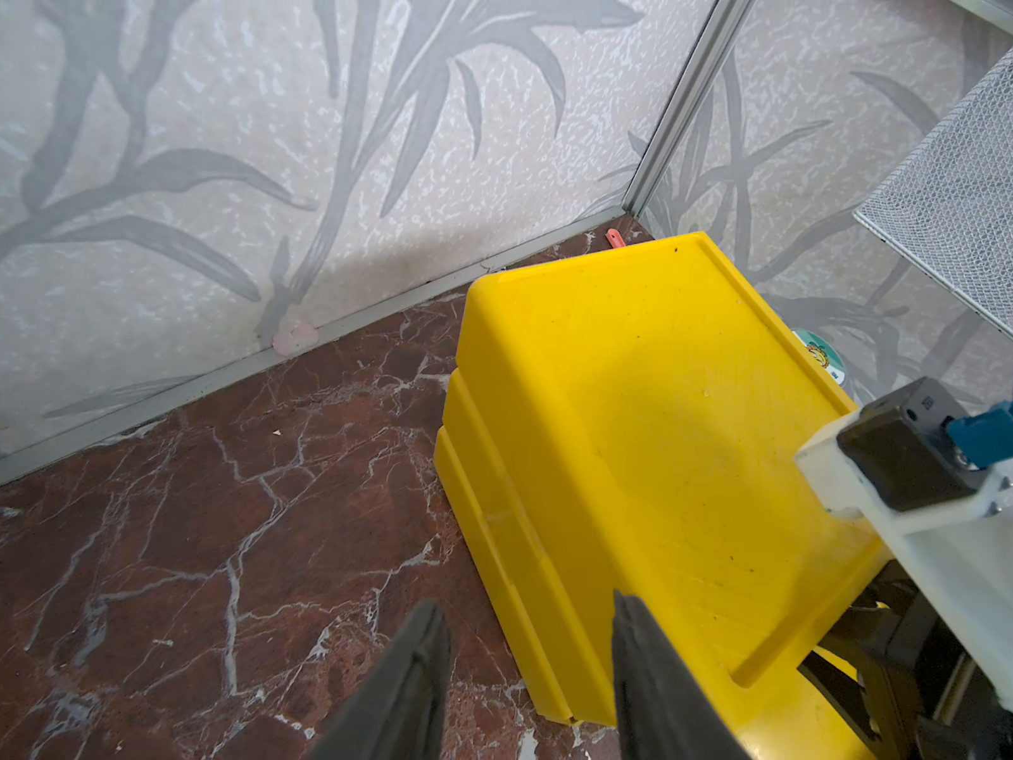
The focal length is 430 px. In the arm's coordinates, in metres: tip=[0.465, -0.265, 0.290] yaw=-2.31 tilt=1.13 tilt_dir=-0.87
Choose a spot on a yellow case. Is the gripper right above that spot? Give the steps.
Yellow case: at (639, 397)
Where the gripper would land: (431, 690)
Offset right in the image ≈ 0.070 m
Offset up in the image ≈ 0.101 m
Image right, in the arm's axes = (cos(yaw), sin(yaw)) = (cos(-2.31), sin(-2.31)) = (-0.674, -0.739)
Image up, in the arm's axes = (-sin(yaw), cos(yaw)) = (0.739, -0.674)
Move = offset right · image right + offset up · image up = 0.070 · (-0.674, -0.739) + 0.101 · (0.739, -0.674) = (0.027, -0.120) m
Target = tip + move = (0.465, -0.265) + (0.027, -0.120) = (0.492, -0.385) m
Length of the move = √(0.027² + (-0.120)²) = 0.123 m
Lined up (within 0.02 m)? 0.123 ≥ 0.02, so no
